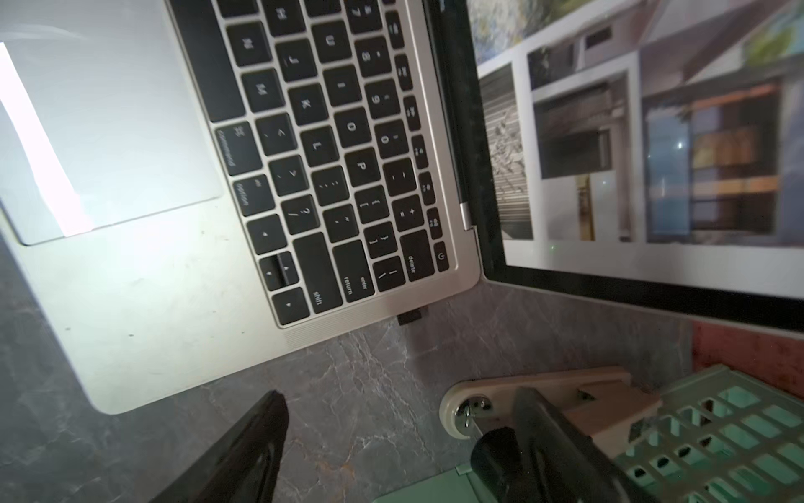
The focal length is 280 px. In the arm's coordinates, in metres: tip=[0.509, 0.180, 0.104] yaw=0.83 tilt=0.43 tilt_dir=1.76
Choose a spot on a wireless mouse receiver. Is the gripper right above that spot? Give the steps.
Wireless mouse receiver: pixel (411, 315)
Going straight down, the gripper lands at: (366, 324)
Error right in the picture ≈ 0.029 m
Error up in the picture ≈ 0.001 m
Picture right, in the arm's axes = (cos(yaw), sin(yaw)) = (cos(0.83), sin(0.83)) = (0.675, 0.738)
Picture up, in the arm's axes = (-sin(yaw), cos(yaw)) = (-0.738, 0.675)
Move = error right * picture right + error up * picture up = 0.029 * (0.675, 0.738) + 0.001 * (-0.738, 0.675) = (0.019, 0.022) m
New position = tip + move = (0.509, 0.180) + (0.019, 0.022) = (0.528, 0.202) m
Distance to move = sqrt(0.019^2 + 0.022^2) = 0.029 m
Lined up (within 0.02 m)? 0.029 >= 0.02, so no
